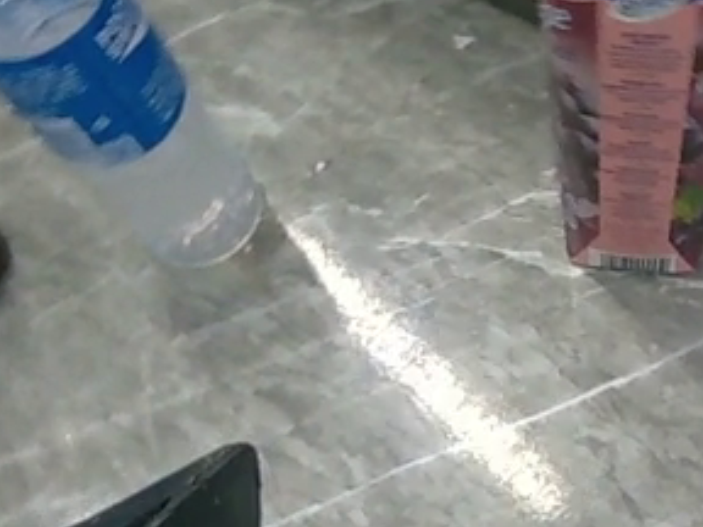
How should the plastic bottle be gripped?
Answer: Gently around its sides, without squeezing hard
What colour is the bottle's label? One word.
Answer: Blue
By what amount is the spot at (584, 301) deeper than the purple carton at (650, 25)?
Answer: 0.149 m
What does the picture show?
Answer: A clear plastic bottle with a label and a drink carton stand on a grey marble-patterned surface with a bright streak of reflected light.
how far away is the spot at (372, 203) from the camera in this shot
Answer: 0.495 m
